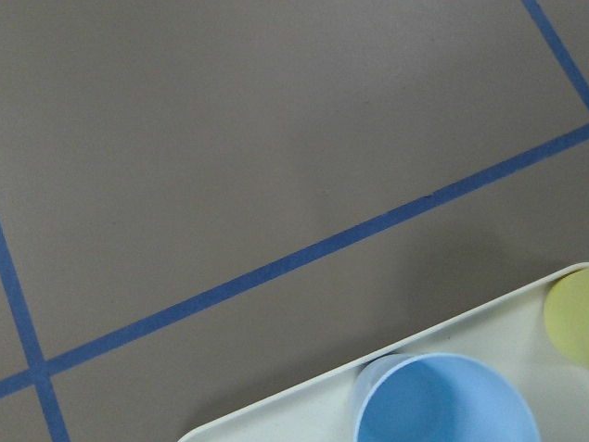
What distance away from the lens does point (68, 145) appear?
0.947ft

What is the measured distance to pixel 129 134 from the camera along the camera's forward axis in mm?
290

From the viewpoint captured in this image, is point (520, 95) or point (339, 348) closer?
point (339, 348)

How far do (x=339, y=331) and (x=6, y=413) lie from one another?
0.206 m

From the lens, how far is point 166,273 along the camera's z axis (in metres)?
0.272

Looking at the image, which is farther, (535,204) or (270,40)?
(270,40)

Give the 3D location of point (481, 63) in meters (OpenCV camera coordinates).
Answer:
(0.131, -0.110, 0.302)

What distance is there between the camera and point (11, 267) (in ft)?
0.894

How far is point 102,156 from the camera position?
0.943ft

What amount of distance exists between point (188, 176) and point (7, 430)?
187 mm

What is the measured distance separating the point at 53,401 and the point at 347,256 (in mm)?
199

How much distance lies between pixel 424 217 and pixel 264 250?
10.5cm

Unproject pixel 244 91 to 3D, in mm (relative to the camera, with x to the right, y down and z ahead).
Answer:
(-34, -89, 297)

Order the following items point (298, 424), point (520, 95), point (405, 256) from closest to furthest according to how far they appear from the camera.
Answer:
point (298, 424), point (405, 256), point (520, 95)

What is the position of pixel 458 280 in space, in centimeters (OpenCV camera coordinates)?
(10.3, 3.7, 27.1)

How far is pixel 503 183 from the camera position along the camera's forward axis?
11.19 inches

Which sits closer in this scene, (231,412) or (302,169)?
(231,412)

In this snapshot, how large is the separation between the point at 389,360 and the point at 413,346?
2.8cm

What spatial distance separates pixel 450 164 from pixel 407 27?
105 millimetres

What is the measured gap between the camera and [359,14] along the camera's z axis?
1.014 feet

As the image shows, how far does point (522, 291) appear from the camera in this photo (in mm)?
262

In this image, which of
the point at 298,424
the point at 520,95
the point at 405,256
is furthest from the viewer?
the point at 520,95

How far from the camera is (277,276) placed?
27.2cm
